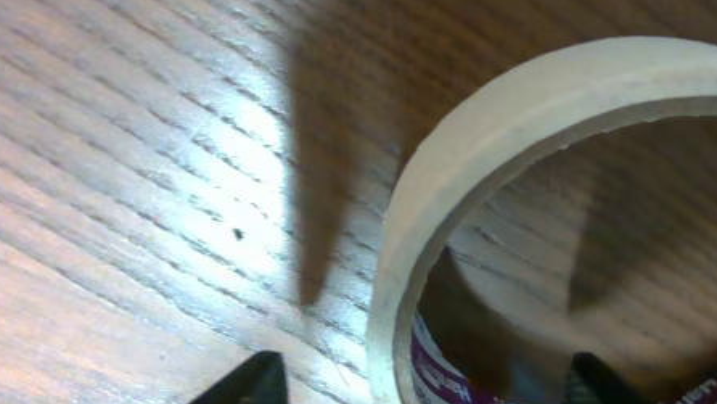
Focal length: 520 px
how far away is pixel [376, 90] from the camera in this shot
8.9 centimeters
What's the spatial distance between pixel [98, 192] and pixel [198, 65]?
3.3 centimeters
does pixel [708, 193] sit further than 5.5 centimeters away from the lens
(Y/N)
Y
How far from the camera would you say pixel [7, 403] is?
13.0 centimeters
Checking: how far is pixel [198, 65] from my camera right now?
9.1 centimeters
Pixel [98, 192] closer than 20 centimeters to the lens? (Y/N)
Y
